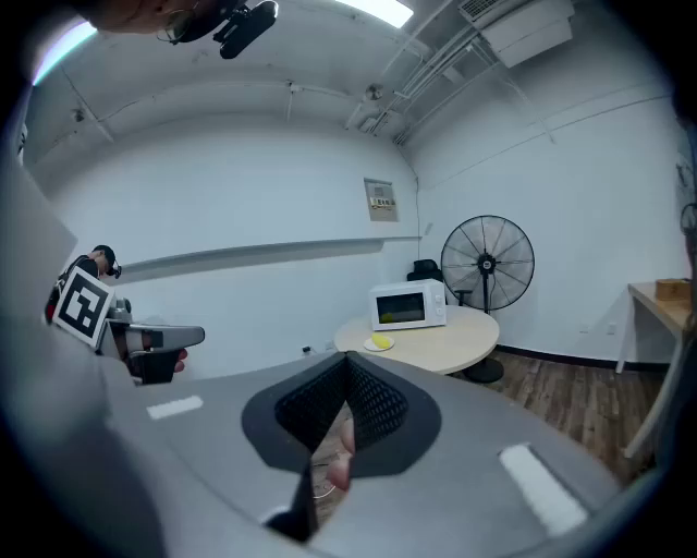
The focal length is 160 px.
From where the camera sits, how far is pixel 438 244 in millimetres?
1996

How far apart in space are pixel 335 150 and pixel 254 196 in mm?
1093

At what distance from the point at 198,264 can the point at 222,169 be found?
3.010ft

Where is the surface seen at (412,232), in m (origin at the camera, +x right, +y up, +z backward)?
(0.838, 0.543, -2.079)

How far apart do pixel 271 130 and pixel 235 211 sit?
104.6 centimetres

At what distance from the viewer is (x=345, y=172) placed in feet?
5.615

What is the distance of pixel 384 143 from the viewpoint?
2014mm

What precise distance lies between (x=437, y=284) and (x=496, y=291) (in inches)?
31.49

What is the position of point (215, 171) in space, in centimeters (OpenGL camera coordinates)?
(-125.6, 95.3, -113.8)

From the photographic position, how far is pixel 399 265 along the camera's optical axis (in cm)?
201.5

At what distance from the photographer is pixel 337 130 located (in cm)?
170.0

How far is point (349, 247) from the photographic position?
1.842 metres

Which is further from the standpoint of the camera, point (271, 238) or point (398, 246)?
point (398, 246)

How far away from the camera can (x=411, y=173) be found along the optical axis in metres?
2.156

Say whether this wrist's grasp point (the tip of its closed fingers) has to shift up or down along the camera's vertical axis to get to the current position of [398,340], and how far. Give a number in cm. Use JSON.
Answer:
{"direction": "down", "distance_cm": 29.2}

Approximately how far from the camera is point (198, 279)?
119.8 centimetres

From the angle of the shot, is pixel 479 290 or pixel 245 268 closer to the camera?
pixel 479 290

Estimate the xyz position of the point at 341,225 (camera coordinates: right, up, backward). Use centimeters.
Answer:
(-8.1, 49.8, -165.3)

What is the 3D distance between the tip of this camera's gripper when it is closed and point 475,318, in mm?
1068

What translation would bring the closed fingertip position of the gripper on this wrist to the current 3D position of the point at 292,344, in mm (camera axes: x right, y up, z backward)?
(-564, -666, -1422)

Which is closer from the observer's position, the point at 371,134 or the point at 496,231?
the point at 496,231

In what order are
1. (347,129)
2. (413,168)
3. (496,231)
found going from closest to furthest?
(496,231) < (347,129) < (413,168)

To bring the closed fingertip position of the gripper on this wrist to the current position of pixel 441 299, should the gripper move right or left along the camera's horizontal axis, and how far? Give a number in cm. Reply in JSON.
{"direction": "right", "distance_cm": 51.1}

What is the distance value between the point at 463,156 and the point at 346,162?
4.574 feet

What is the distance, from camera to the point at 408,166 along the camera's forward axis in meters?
2.160

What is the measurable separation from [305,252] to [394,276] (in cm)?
109.3

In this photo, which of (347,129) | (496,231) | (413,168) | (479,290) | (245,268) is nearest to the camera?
(496,231)
